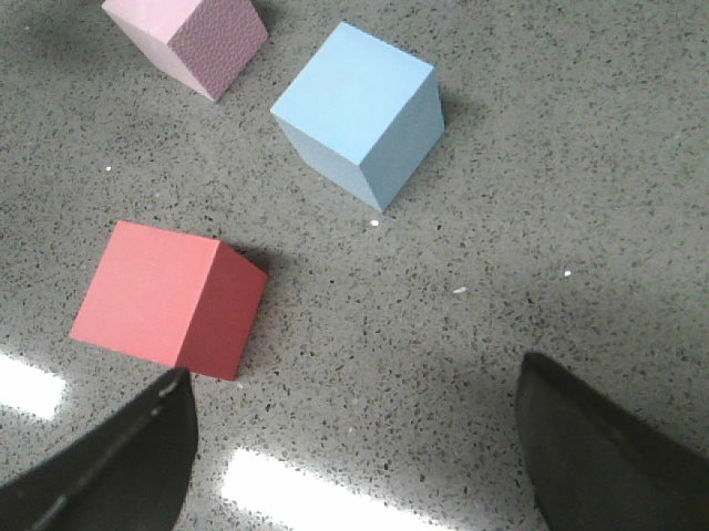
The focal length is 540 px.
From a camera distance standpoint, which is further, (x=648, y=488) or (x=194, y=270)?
(x=194, y=270)

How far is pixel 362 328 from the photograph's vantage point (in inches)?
11.44

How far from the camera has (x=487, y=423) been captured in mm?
261

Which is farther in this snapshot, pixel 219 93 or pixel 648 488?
pixel 219 93

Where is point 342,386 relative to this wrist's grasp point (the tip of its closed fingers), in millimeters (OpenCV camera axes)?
(-7, 38, 167)

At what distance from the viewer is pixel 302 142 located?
28.7 cm

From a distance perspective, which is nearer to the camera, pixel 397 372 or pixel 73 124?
pixel 397 372

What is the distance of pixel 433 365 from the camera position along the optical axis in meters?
0.275

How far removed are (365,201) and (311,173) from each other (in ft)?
0.132

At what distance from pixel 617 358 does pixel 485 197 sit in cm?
10.3

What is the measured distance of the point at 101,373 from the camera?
12.61 inches

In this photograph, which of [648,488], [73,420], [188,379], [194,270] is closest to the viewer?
[648,488]

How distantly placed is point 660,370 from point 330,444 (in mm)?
159

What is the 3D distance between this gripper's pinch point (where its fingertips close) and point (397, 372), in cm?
16.6

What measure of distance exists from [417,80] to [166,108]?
7.68 inches

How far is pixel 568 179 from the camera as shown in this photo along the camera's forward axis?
29.0cm

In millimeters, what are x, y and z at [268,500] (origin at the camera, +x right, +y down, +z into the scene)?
(-41, 124, 274)

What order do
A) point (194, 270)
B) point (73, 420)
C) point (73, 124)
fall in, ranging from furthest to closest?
1. point (73, 124)
2. point (73, 420)
3. point (194, 270)

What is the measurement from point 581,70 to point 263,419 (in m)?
0.260

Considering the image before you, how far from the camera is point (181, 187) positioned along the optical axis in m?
0.350

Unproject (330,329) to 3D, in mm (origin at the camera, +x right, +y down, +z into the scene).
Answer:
(-11, 41, 295)

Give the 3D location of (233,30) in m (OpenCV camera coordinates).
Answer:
(-0.074, -0.140, 0.344)

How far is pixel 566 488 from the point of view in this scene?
0.306 ft

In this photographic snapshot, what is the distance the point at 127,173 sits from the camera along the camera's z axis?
364mm

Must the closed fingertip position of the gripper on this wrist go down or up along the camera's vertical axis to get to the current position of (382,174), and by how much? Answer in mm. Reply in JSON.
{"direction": "up", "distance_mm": 72}

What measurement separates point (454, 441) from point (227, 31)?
0.272 m

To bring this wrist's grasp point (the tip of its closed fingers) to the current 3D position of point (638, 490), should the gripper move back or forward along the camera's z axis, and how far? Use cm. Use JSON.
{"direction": "back", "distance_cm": 4.6}
